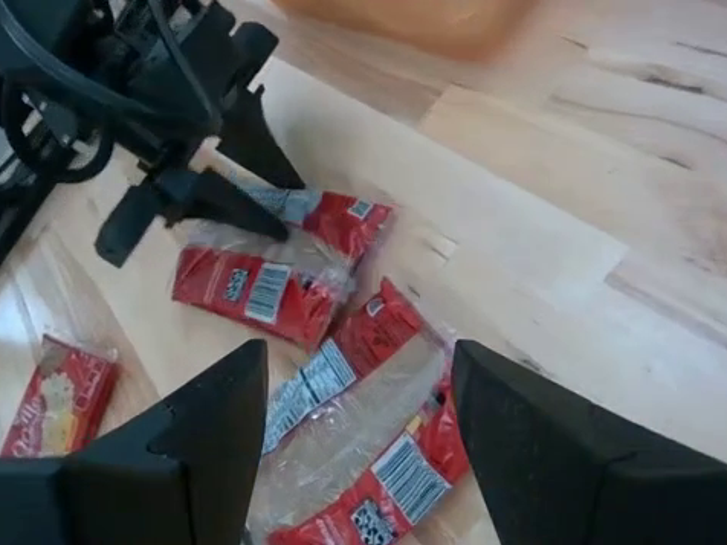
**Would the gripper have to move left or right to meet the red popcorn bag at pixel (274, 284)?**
left

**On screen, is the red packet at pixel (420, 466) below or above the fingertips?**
below

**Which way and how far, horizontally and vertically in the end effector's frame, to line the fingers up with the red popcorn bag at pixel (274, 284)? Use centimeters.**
left 3.8 cm, down 7.0 cm

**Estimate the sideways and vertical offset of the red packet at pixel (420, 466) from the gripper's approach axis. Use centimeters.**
right 4.5 cm, down 12.8 cm

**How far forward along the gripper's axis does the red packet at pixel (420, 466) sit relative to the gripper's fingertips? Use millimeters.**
110 mm

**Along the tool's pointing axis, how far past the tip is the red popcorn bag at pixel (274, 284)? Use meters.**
0.223 m

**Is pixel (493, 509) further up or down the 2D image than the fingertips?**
down

